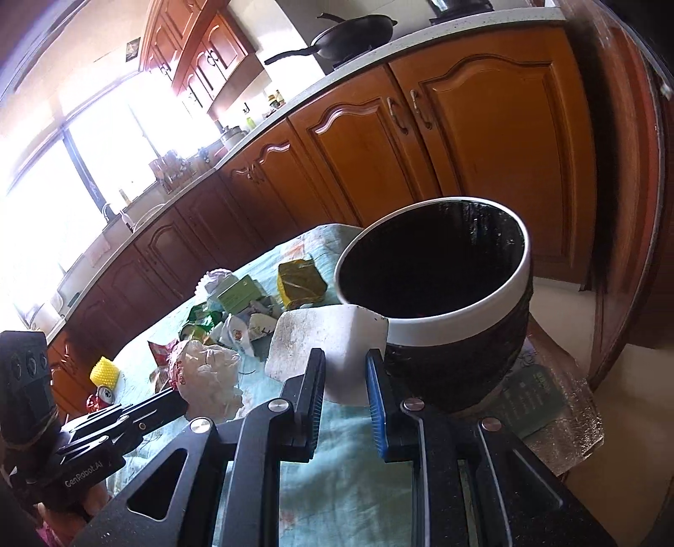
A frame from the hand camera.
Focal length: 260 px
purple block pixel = not in view
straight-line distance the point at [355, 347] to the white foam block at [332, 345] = 11 mm
